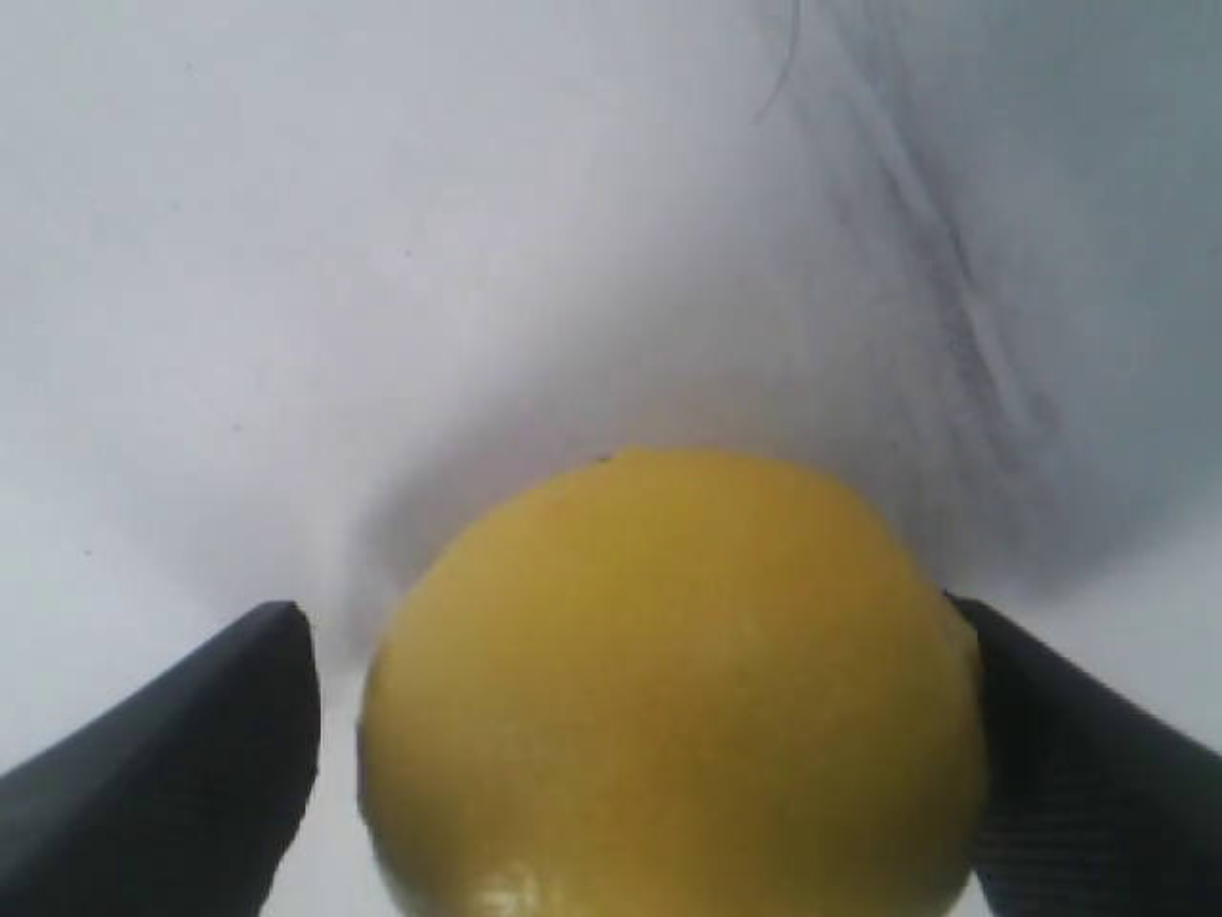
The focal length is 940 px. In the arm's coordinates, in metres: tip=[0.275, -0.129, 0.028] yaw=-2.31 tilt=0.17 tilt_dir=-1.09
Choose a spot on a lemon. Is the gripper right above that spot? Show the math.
Lemon: pixel (673, 688)
Where the gripper would land: (621, 666)
Error right in the picture ≈ 0.001 m
Error up in the picture ≈ 0.016 m (as if seen from straight overhead; perspective puts the point's pixel below the landing spot)
Picture right, in the arm's axes = (cos(yaw), sin(yaw)) = (cos(-2.31), sin(-2.31)) = (-0.674, -0.739)
Picture up, in the arm's axes = (-sin(yaw), cos(yaw)) = (0.739, -0.674)
Move = error right × picture right + error up × picture up = 0.001 × (-0.674, -0.739) + 0.016 × (0.739, -0.674) = (0.011, -0.012) m
Target = tip + move = (0.275, -0.129) + (0.011, -0.012) = (0.286, -0.141) m
Length of the move = √(0.011² + (-0.012)²) = 0.016 m
Lined up (within 0.02 m)? 0.016 < 0.02, so yes
